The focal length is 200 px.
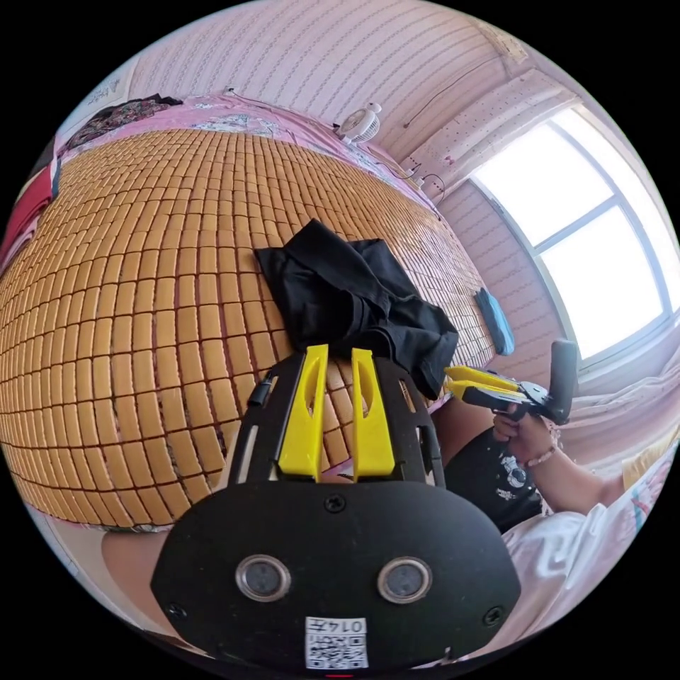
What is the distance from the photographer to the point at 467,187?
4.829 feet

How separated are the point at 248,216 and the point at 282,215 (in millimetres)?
76

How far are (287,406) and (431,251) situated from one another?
2.860 ft

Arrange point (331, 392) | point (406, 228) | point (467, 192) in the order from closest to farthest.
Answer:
1. point (331, 392)
2. point (406, 228)
3. point (467, 192)

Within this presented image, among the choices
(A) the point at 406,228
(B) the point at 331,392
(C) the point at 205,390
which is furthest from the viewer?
(A) the point at 406,228

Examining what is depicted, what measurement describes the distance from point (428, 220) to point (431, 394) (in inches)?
41.67

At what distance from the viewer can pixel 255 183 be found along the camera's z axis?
1.133ft

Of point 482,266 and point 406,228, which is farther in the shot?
point 482,266

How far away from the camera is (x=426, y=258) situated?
0.66 m

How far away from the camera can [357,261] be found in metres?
0.32

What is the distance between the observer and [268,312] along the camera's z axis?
26.1cm

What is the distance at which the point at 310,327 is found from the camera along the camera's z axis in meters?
0.27

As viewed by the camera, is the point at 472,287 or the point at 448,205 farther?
the point at 448,205

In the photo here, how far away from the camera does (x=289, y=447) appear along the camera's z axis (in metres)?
0.07

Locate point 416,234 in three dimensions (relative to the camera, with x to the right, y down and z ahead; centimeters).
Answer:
(31.1, -46.9, 71.9)

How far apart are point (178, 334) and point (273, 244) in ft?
0.70

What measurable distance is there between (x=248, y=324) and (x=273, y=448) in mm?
210

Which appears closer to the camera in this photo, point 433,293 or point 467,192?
point 433,293

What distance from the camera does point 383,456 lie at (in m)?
0.06

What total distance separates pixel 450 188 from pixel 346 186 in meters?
1.86

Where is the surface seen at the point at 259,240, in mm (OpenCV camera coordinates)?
(-139, -181, 295)

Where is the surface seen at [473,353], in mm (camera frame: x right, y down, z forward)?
(451, 21, 595)

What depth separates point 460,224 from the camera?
168.6cm
